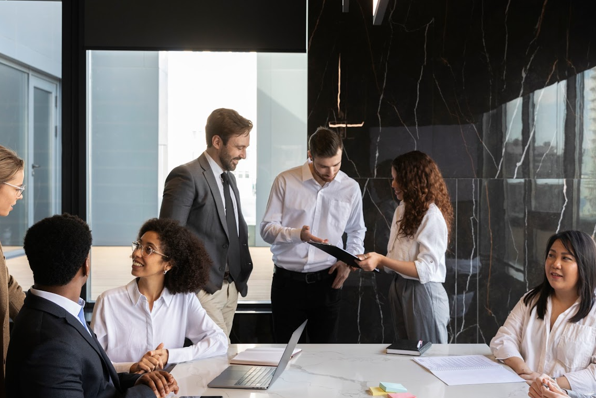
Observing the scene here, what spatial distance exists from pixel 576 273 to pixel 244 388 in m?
1.36

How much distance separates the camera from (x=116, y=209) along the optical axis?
4.69m

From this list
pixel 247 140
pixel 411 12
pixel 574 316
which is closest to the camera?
pixel 574 316

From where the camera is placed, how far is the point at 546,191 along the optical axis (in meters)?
4.42

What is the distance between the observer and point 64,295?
1.97 m

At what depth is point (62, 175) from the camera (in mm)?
4641

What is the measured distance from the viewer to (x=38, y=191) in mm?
4658

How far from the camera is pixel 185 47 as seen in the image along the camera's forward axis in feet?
15.1

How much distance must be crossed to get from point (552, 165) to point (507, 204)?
425mm

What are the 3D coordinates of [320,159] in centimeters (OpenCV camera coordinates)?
(13, -22, 366)

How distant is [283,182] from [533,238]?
6.03 ft

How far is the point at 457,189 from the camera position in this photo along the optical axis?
442cm

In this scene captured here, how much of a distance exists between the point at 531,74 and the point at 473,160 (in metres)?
0.73

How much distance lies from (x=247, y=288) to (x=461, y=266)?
1.55m

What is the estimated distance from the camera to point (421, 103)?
14.5 ft

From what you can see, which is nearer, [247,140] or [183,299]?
[183,299]

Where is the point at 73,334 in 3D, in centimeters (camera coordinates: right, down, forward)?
(-66, 40, 191)

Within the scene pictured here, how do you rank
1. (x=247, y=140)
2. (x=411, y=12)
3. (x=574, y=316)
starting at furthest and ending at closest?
1. (x=411, y=12)
2. (x=247, y=140)
3. (x=574, y=316)

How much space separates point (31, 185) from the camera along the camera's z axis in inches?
183

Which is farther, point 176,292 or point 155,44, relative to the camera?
point 155,44

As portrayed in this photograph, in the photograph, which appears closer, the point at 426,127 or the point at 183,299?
the point at 183,299

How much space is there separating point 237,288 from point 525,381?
74.2 inches

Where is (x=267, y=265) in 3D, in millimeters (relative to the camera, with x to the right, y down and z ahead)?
(-218, 483, 4647)
